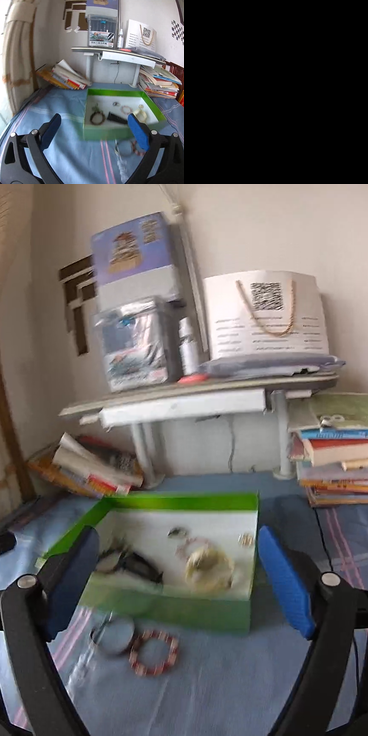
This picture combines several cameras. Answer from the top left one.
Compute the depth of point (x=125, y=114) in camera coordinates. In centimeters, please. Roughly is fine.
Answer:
34
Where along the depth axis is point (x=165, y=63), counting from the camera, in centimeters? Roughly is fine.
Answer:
31
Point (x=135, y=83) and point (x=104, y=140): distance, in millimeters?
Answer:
496
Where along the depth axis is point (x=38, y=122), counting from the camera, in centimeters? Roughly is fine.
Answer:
27
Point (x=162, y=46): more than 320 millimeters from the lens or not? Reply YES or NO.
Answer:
YES
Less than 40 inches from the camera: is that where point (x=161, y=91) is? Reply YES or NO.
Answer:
YES
